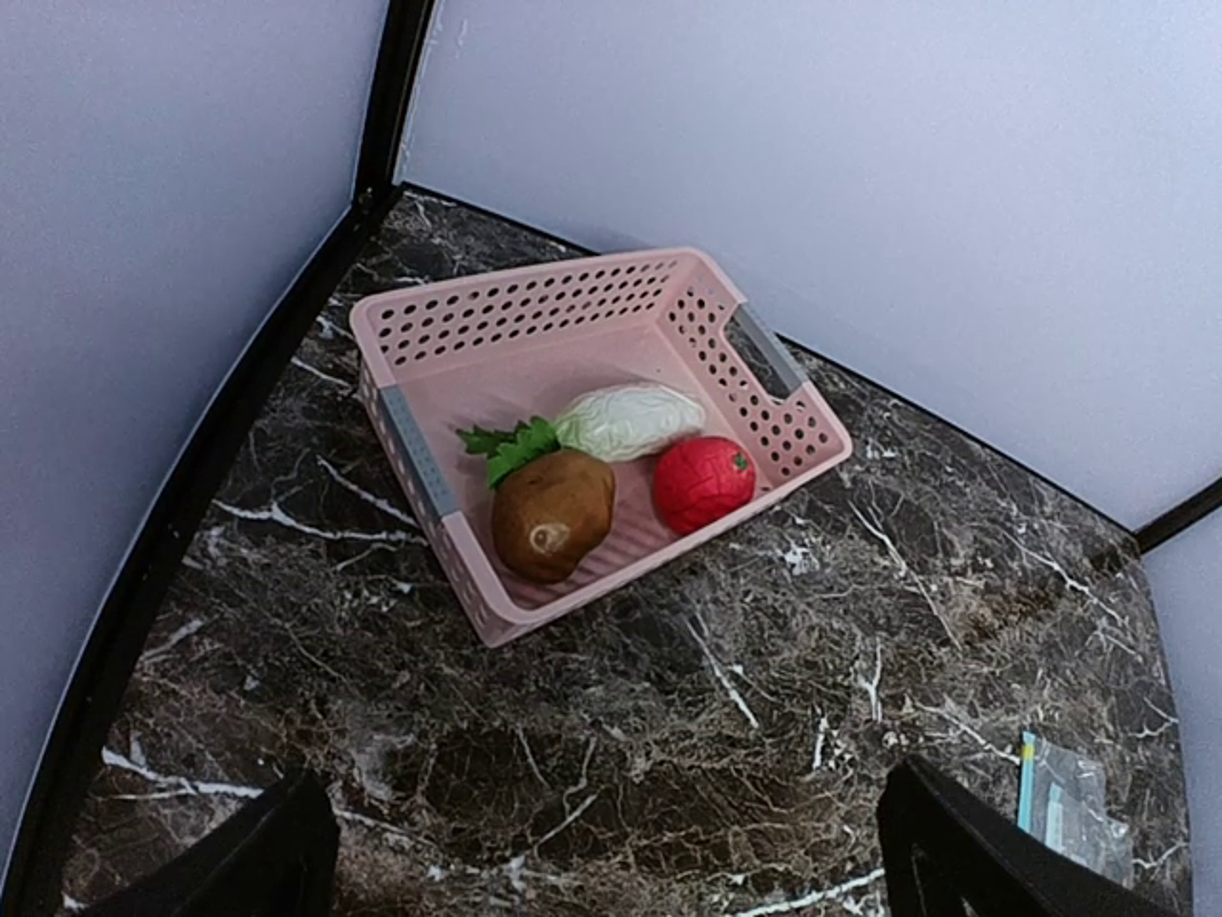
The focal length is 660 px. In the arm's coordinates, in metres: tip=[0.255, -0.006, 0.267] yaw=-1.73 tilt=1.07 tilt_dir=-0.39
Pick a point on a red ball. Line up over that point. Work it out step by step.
Red ball: pixel (707, 472)
Going straight down, the gripper lands at: (413, 834)
Offset right in the picture ≈ 0.152 m
Offset up in the picture ≈ 0.219 m
Picture right, in the arm's axes = (cos(yaw), sin(yaw)) = (cos(-1.73), sin(-1.73)) = (-0.159, -0.987)
Picture up, in the arm's axes = (-sin(yaw), cos(yaw)) = (0.987, -0.159)
Move = offset right × picture right + offset up × picture up = 0.152 × (-0.159, -0.987) + 0.219 × (0.987, -0.159) = (0.192, -0.185) m
Target = tip + move = (0.255, -0.006) + (0.192, -0.185) = (0.447, -0.191) m
Distance to move = √(0.192² + (-0.185)²) = 0.267 m
Lined up already (within 0.02 m)? 0.267 ≥ 0.02, so no
